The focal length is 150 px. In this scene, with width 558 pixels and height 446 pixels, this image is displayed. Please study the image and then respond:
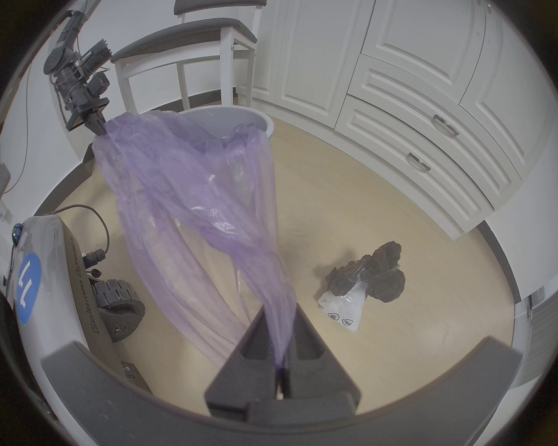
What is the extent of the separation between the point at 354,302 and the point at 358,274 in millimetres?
57

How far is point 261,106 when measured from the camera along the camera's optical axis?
2.689 feet

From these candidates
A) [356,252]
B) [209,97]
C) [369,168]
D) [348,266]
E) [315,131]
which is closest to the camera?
[348,266]

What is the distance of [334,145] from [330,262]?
61.5 cm

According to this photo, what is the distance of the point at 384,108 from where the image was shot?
16.22 inches

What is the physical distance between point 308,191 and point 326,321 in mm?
376

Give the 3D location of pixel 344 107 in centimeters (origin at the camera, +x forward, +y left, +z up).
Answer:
(52.0, -28.6, 50.4)

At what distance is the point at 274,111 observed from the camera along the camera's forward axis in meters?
0.785

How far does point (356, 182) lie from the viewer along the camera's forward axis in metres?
0.550

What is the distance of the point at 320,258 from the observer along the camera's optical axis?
14.14 inches

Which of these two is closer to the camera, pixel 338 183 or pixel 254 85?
pixel 338 183

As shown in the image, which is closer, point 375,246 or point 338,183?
point 375,246

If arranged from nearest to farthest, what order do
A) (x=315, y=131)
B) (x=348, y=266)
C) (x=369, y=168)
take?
1. (x=348, y=266)
2. (x=369, y=168)
3. (x=315, y=131)

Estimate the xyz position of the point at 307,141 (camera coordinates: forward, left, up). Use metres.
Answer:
(0.686, -0.144, 0.410)

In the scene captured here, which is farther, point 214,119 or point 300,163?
point 300,163

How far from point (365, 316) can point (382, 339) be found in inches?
3.11

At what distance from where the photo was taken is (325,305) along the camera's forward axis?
263 millimetres

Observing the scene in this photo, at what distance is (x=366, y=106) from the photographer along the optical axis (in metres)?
0.454

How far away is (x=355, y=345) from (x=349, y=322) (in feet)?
0.270

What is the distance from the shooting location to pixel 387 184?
58.2 cm

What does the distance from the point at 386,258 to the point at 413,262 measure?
328mm

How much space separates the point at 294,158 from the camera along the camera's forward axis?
581mm

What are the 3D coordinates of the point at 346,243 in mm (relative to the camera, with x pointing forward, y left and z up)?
(392, -187, -55)
